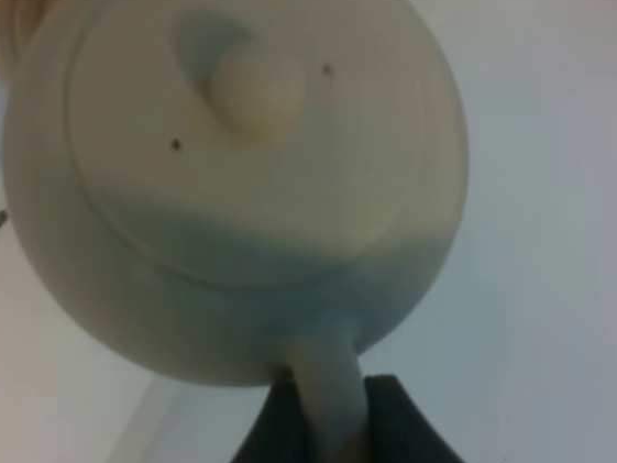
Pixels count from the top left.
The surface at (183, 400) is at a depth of 48 cm.
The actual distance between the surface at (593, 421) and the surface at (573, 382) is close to 3 cm.
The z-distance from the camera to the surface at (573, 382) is 44 cm.
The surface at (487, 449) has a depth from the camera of 44 cm.
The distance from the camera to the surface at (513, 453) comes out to 45 cm.
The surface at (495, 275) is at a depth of 41 cm.
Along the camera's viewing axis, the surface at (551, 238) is 41 cm out.
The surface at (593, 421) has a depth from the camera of 45 cm.
